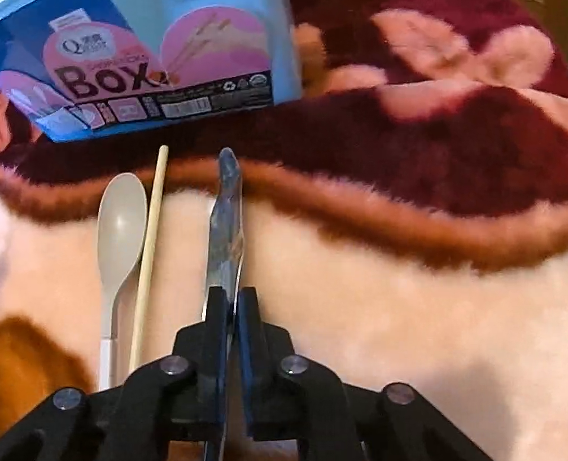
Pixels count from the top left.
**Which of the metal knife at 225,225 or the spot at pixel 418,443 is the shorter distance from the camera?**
spot at pixel 418,443

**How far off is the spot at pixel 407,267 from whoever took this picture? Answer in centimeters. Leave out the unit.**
12

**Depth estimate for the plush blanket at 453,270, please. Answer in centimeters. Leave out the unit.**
12

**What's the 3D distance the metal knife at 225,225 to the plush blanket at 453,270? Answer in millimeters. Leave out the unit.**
90

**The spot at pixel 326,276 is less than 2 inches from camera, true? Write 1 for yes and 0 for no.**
0

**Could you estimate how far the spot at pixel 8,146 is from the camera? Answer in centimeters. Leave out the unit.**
25

